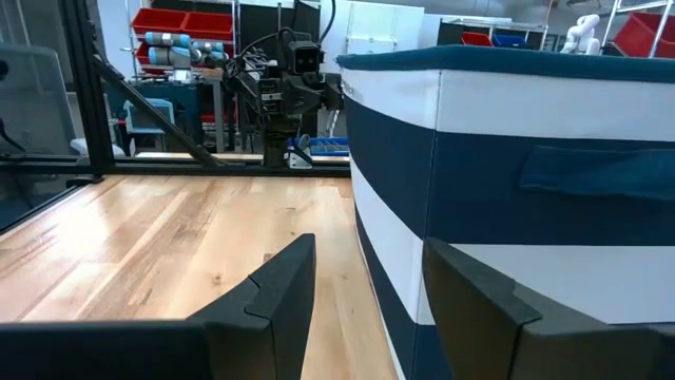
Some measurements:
(1) Between the point at column 582, row 147 and the point at column 167, row 40, how far is it? Use cm. Leave out the unit.
Solution: 255.0
(2) depth of the point at column 170, row 270 relative to the point at column 444, row 158, how much more
Use cm. Leave out the unit.
Solution: 24.9
(3) For this image, is the camera closer to the point at column 582, row 147 or not, when compared with the point at column 199, row 136? (yes/no)
Solution: yes
(4) Compared with the point at column 147, row 178, is the point at column 171, row 112 closer to the camera? (yes/no)
Solution: no
(5) How far off is the point at column 167, row 40 from whoever took this picture? Use cm. Leave out the unit.
Solution: 218.8
